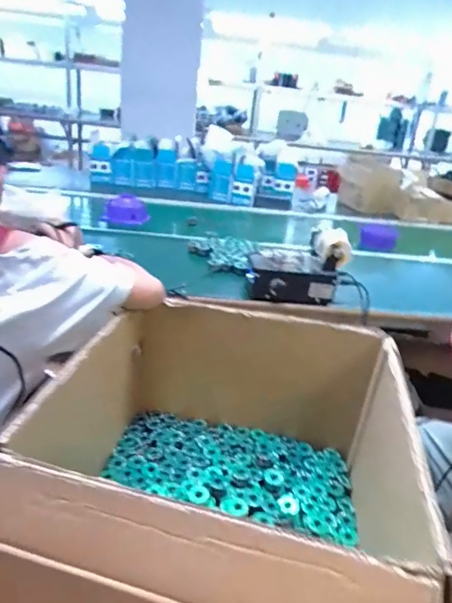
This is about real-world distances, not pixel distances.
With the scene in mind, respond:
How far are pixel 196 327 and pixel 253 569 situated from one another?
495 mm

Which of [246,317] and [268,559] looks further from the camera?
[246,317]

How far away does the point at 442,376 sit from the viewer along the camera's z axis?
1.95 meters

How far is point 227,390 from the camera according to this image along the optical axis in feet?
3.07

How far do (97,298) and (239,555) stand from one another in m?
0.45

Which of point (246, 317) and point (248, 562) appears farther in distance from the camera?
point (246, 317)

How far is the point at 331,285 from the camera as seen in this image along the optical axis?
39.06 inches

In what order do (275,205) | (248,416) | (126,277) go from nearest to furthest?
(126,277), (248,416), (275,205)

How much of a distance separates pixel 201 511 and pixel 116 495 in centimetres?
8.3

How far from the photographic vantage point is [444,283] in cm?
146.9

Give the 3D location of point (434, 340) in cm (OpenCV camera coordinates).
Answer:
(87.8, 16.4, 195.3)

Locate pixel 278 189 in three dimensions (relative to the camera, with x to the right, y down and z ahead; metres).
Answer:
(0.217, -0.463, 1.922)

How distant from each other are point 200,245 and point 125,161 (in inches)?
32.99

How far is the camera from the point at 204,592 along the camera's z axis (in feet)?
1.38

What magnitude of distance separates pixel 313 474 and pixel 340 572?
1.431 ft

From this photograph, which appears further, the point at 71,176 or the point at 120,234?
the point at 71,176

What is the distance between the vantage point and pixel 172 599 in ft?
1.40

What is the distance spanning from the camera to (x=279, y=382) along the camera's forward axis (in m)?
0.92

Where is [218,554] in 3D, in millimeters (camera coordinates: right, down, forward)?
(-7, 233, 427)

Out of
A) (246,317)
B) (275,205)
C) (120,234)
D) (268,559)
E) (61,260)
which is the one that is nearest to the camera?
(268,559)

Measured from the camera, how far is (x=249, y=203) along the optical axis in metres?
1.87

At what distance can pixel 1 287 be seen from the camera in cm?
64.6

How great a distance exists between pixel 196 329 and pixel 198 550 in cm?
47.8
